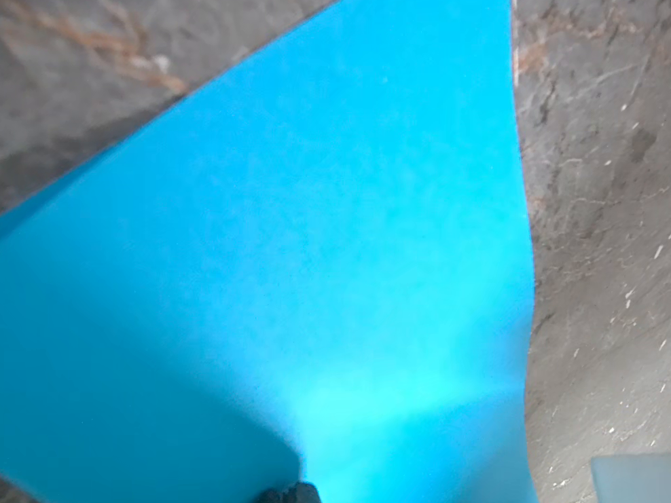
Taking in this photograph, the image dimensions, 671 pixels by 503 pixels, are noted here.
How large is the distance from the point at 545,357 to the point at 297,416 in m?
0.101

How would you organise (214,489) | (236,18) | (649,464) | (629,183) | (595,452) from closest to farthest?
(236,18) → (214,489) → (649,464) → (629,183) → (595,452)

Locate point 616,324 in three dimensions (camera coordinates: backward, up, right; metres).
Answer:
(-0.186, -0.026, 0.105)

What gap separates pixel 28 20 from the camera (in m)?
0.041

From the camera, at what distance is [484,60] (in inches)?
3.25

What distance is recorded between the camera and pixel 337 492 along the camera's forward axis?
10.6 centimetres

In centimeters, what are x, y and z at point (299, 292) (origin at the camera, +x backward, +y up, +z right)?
(-7.5, -0.6, -0.6)

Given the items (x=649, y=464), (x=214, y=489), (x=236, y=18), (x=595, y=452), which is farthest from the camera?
(x=595, y=452)

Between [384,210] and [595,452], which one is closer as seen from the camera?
[384,210]

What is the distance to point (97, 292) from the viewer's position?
0.175ft

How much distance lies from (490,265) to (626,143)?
5.4 cm

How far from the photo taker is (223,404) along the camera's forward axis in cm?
7.3

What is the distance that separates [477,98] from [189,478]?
0.079 m

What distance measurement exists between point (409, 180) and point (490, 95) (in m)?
0.022

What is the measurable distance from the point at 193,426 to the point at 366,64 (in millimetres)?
58

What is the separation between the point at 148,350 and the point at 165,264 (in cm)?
1.2

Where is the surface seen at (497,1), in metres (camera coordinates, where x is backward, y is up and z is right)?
(-0.079, 0.038, 0.026)

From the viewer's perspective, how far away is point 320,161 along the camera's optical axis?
0.068 meters

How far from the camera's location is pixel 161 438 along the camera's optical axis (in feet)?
0.222

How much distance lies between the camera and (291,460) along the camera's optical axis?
90 mm

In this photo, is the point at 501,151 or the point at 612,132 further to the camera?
the point at 612,132

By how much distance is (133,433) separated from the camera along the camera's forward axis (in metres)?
0.064

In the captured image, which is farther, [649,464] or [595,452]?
[595,452]
